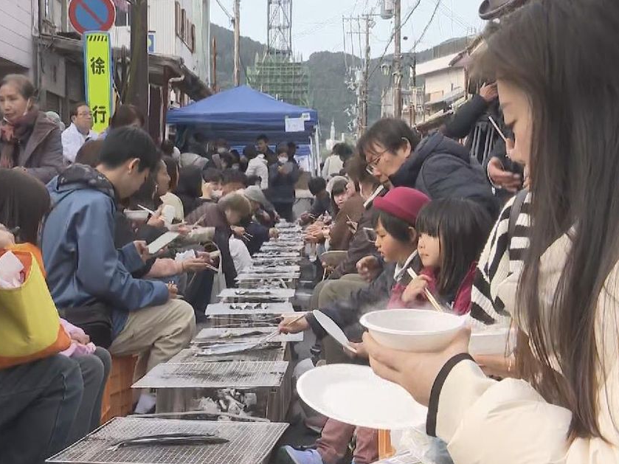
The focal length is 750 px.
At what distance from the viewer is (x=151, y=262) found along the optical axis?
5.32 meters

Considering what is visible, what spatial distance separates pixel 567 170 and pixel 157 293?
3.70 metres

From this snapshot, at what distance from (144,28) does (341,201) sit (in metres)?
3.16

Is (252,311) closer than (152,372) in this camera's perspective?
No

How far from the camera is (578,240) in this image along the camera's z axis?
1.34 meters

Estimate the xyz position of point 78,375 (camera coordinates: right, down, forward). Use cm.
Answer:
(-97, 60, 315)

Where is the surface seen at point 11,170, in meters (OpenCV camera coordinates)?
(-1.47, -0.31, 3.67)

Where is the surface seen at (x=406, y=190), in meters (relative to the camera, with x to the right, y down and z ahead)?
(0.56, -0.24, 4.36)

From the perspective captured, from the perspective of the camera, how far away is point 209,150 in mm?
16610

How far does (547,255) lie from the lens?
4.61 ft

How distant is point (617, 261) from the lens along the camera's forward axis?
50.8 inches

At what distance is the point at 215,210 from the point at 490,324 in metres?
6.15

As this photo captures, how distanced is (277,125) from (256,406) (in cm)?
1286

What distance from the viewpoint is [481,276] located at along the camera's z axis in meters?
2.46

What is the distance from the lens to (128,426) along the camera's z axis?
285cm

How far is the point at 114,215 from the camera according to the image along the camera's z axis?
457cm

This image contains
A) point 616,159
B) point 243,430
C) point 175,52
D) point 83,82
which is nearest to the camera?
point 616,159

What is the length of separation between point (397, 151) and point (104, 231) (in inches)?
77.9

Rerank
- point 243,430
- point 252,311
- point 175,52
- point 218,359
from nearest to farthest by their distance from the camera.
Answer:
point 243,430
point 218,359
point 252,311
point 175,52

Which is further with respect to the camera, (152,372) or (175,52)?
(175,52)

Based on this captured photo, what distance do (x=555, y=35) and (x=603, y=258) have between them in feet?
1.32

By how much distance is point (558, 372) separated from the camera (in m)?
1.44

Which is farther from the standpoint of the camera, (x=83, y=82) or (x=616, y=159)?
(x=83, y=82)
